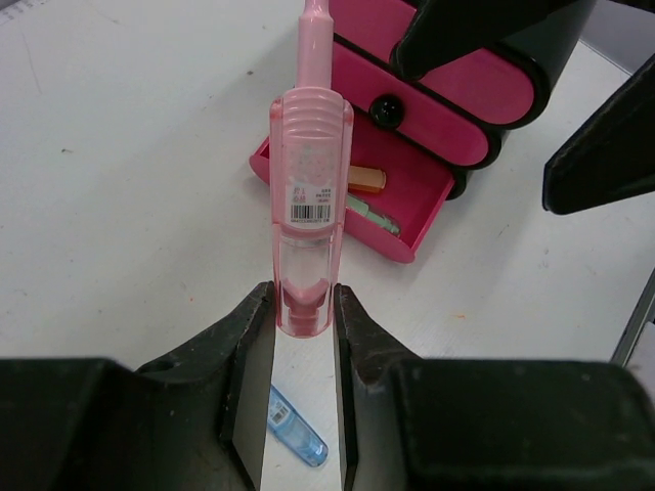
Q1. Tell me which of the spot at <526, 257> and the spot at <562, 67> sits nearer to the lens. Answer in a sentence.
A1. Between the spot at <562, 67> and the spot at <526, 257>, the nearer to the camera turns out to be the spot at <562, 67>.

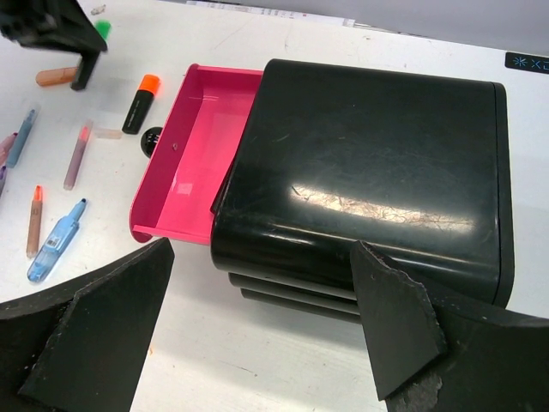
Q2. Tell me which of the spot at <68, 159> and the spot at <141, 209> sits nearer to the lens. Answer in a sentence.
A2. Between the spot at <141, 209> and the spot at <68, 159>, the nearer to the camera turns out to be the spot at <141, 209>.

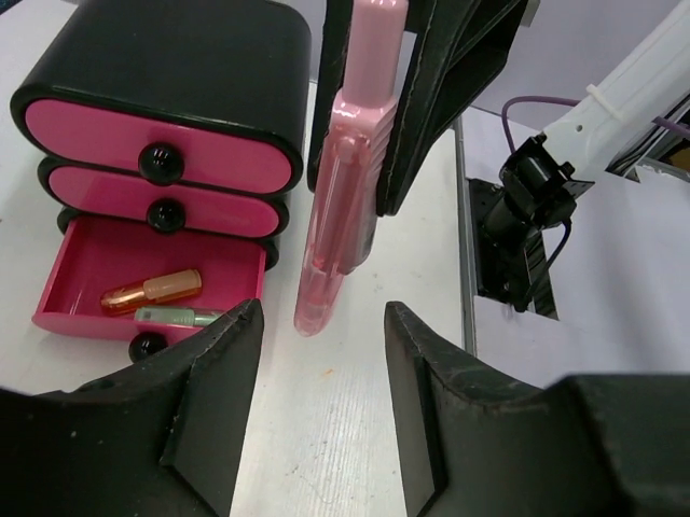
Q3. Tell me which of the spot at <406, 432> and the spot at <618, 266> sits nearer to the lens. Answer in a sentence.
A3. Between the spot at <618, 266> and the spot at <406, 432>, the nearer to the camera turns out to be the spot at <406, 432>.

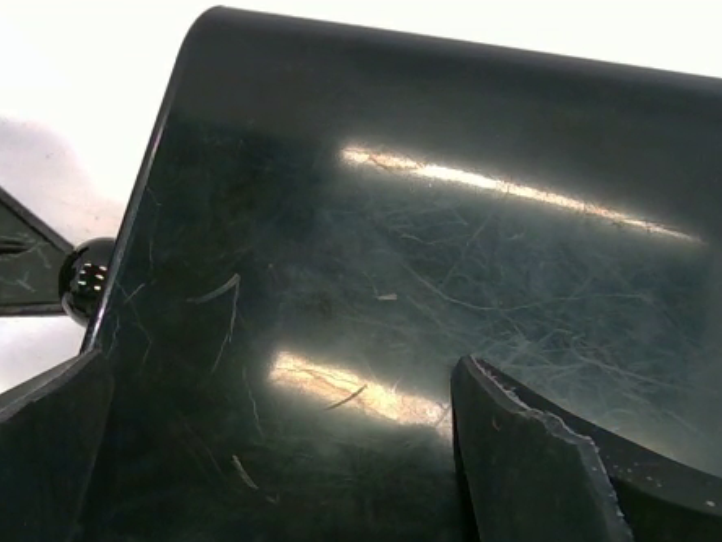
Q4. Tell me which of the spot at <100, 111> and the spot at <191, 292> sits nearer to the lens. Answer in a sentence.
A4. Between the spot at <191, 292> and the spot at <100, 111>, the nearer to the camera turns out to be the spot at <191, 292>.

